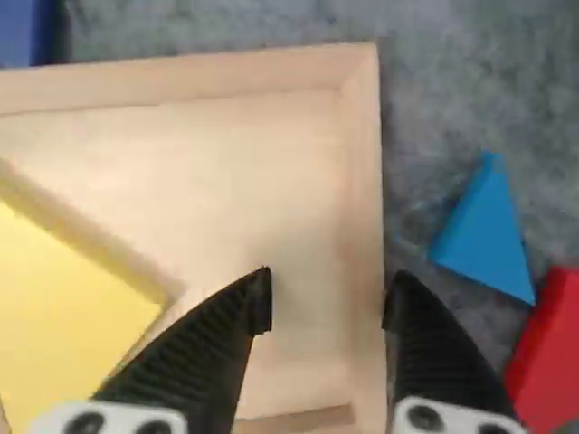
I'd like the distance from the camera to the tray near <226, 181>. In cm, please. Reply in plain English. About 12.4 centimeters.
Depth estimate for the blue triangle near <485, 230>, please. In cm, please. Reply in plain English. Depth: 12.1 centimeters.
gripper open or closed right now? The gripper is open, with a gap between its two fingers.
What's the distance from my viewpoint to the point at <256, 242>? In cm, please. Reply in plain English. Around 12.9 centimeters.
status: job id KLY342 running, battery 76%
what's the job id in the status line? The job id is KLY342.
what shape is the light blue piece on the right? a triangle
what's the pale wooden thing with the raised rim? It's a shallow wooden tray.
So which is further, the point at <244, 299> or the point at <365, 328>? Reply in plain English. The point at <365, 328> sits farther back.
